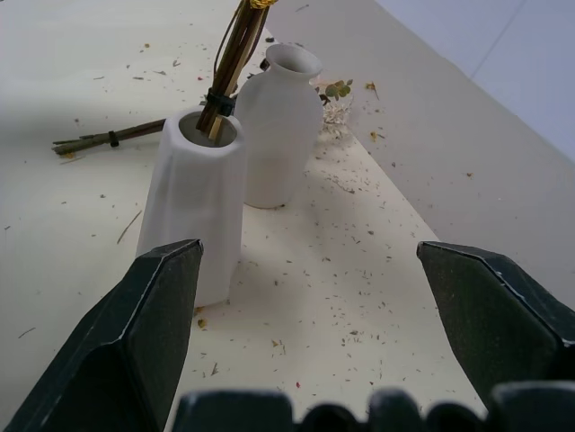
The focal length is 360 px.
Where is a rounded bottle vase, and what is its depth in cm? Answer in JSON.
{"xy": [277, 126], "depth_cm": 28.1}
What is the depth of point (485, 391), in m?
0.07
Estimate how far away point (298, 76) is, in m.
0.27
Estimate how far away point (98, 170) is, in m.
0.33
